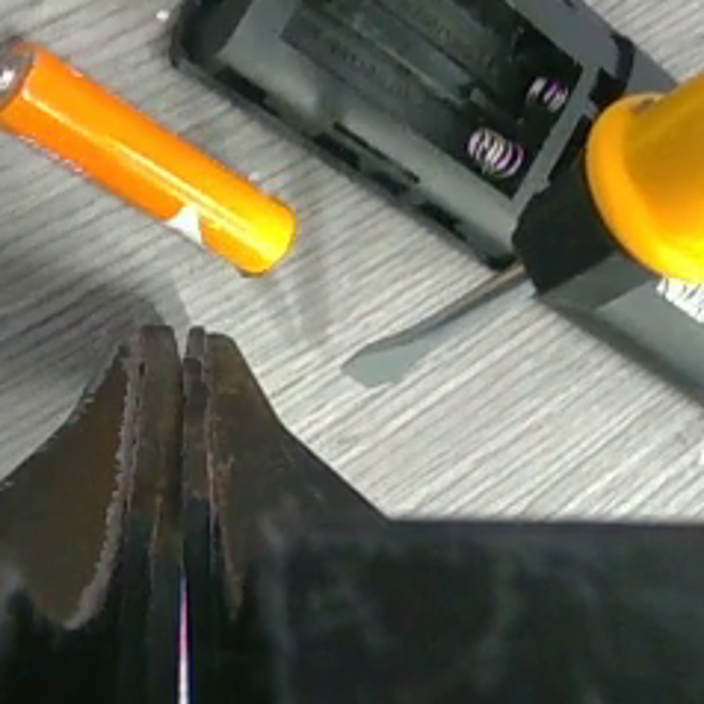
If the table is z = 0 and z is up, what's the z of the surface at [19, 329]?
0.0 cm
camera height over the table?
12.9 cm
